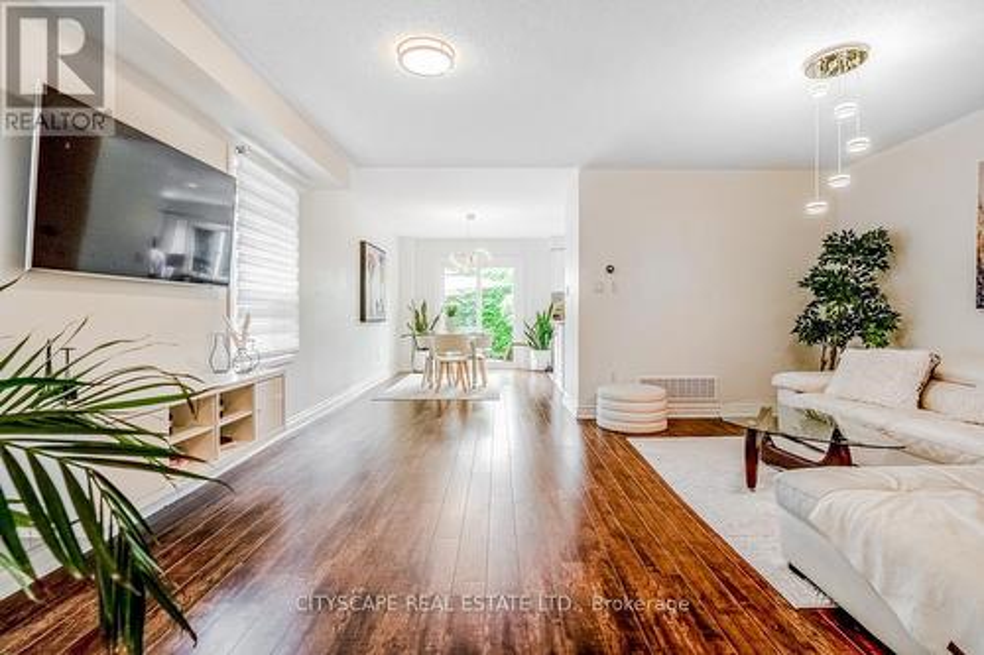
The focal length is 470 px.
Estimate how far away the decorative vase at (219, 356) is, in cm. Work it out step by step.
Edge pixels: (219, 332), (221, 374)
Physical size ≈ 29.1 cm
Apparent size = √((221 - 219)² + (374 - 332)²) = 42 px
Distance from the camera = focal length × physical size / apparent size = 470 × 29.1 / 42 = 325.6 cm
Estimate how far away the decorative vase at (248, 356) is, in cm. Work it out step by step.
Edge pixels: (247, 337), (247, 374)
Physical size ≈ 26.2 cm
Apparent size = 374 - 337 = 37 px
Distance from the camera = focal length × physical size / apparent size = 470 × 26.2 / 37 = 332.8 cm
